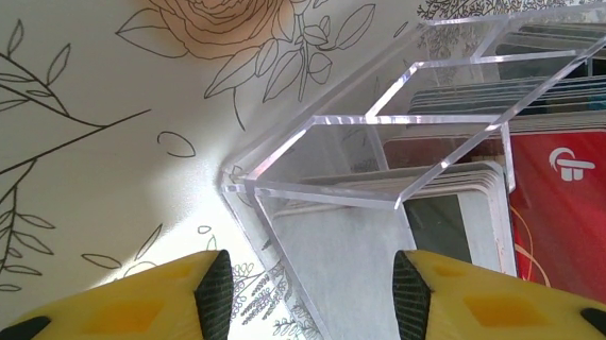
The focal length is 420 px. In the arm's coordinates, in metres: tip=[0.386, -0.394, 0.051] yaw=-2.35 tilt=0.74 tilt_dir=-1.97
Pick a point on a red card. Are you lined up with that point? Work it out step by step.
Red card: at (568, 202)
Where the gripper would land, going straight down: (244, 225)
Offset right in the image ≈ 0.059 m
Offset up in the image ≈ 0.009 m
Image right, in the arm's axes = (cos(yaw), sin(yaw)) = (cos(-2.35), sin(-2.35)) = (-0.703, -0.711)
Image up, in the arm's axes = (-sin(yaw), cos(yaw)) = (0.711, -0.703)
Move = offset right · image right + offset up · image up = 0.059 · (-0.703, -0.711) + 0.009 · (0.711, -0.703) = (-0.035, -0.048) m
Goal = tip + move = (0.386, -0.394) + (-0.035, -0.048) = (0.351, -0.442) m
Length of the move = √((-0.035)² + (-0.048)²) = 0.059 m
Lined up (within 0.02 m)? 0.059 ≥ 0.02, so no
